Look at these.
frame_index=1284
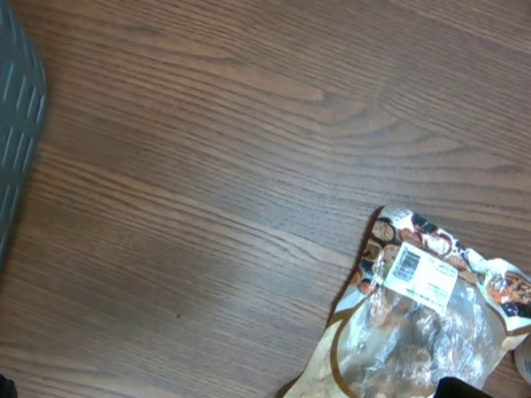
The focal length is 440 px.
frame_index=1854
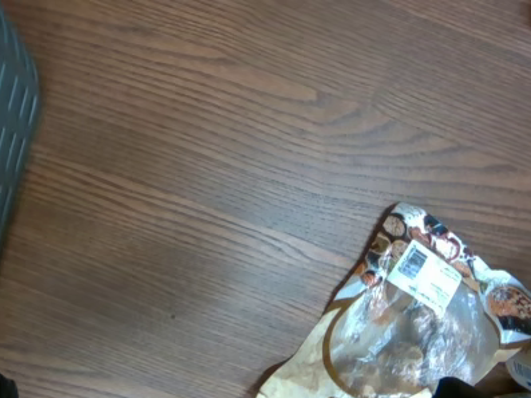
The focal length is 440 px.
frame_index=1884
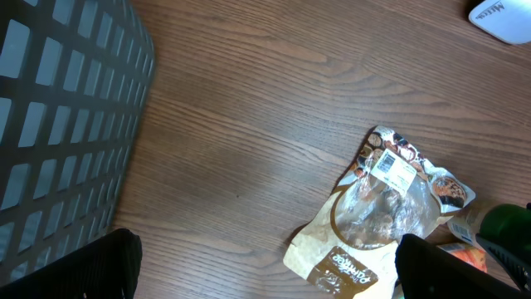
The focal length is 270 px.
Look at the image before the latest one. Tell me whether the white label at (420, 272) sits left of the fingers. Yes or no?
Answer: No
